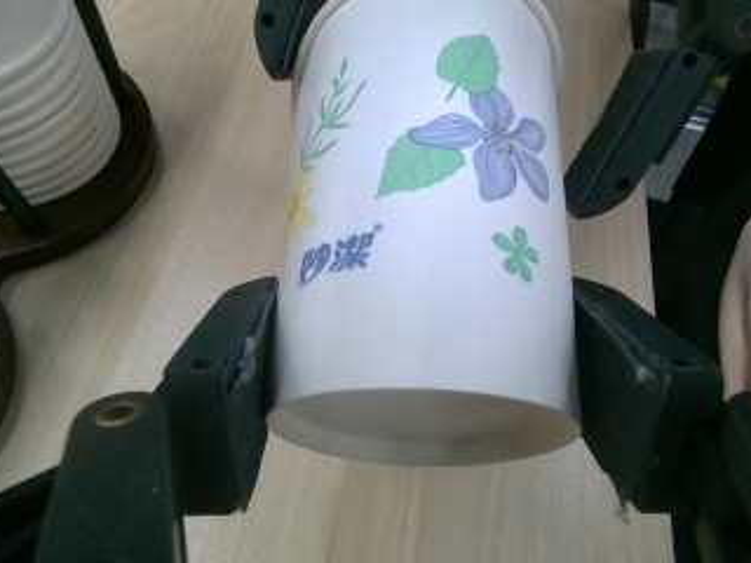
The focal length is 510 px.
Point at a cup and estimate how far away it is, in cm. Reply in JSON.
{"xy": [425, 341], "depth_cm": 6.3}
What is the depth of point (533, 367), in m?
0.07
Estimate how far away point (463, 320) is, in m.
0.06
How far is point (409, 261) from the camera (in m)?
0.07
